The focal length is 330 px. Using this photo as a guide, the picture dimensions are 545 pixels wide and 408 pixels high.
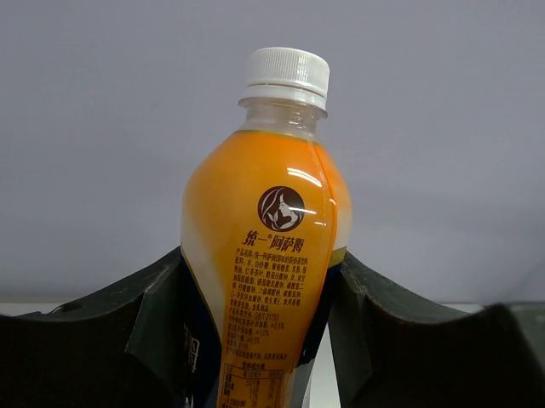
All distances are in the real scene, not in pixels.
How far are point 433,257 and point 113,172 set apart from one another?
2.018 ft

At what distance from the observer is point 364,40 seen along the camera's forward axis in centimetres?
38.3

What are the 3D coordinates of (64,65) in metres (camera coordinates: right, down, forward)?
(-0.217, -0.149, 0.340)

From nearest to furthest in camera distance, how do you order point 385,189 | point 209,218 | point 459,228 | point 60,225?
point 209,218
point 60,225
point 385,189
point 459,228

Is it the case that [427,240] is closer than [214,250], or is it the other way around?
[214,250]

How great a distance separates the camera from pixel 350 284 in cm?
9.2

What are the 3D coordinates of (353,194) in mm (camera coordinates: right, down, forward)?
(127, -24, 536)

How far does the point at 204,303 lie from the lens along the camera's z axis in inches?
4.14

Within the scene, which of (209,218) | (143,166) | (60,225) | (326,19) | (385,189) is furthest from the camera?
(385,189)

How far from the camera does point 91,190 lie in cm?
44.0

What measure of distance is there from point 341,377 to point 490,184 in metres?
0.603

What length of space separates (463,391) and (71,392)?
6.3cm

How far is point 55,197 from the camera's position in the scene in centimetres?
43.5

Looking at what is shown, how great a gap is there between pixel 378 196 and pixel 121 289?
509 millimetres

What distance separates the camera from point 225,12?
1.112 ft

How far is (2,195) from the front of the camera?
0.418 m

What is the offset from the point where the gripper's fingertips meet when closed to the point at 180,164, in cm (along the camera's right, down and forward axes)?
(-12.0, -7.5, 29.4)

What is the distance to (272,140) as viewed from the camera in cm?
10.4

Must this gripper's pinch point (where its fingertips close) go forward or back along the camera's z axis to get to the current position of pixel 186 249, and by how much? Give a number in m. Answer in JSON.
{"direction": "back", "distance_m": 0.042}

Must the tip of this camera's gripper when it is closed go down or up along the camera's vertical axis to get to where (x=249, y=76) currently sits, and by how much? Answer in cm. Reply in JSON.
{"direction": "up", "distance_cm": 6.2}

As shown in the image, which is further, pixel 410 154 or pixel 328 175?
pixel 410 154

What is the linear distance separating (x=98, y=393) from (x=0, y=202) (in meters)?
0.481

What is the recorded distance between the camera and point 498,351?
0.116 ft

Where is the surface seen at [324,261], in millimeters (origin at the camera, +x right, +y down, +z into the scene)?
(15, 16, 102)

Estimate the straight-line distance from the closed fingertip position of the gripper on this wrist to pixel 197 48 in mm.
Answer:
291

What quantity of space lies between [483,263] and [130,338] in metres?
0.839
